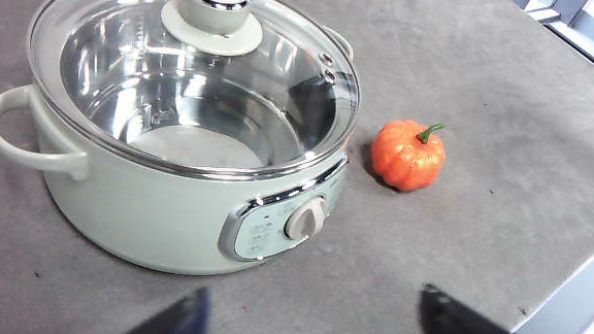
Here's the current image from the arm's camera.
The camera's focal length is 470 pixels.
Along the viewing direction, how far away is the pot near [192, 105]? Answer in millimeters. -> 471 mm
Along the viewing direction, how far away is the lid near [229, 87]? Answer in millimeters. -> 460 mm
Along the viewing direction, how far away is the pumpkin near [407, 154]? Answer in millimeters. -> 498 mm
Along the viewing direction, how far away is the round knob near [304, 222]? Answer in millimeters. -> 346 mm
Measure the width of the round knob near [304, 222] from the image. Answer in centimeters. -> 3.3 cm
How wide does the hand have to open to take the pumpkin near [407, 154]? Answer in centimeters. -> 8.0 cm
